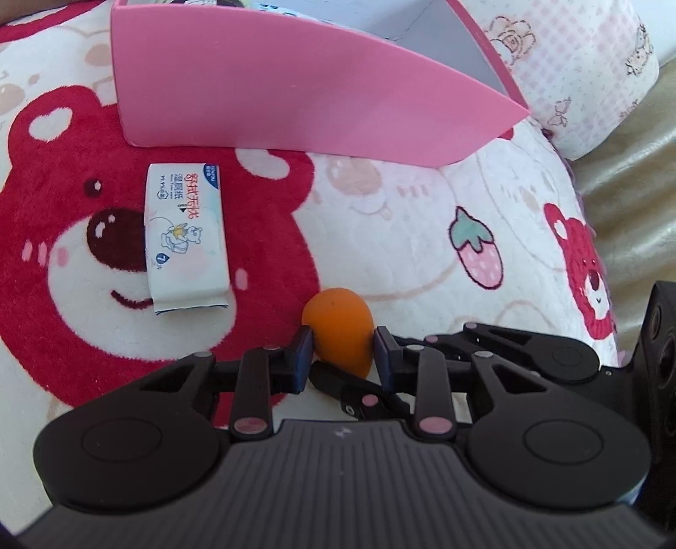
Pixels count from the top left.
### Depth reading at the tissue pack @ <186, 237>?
Approximately 5.9 inches

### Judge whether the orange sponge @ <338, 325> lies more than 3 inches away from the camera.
Yes

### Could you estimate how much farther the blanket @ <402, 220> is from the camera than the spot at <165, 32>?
Approximately 6.0 inches

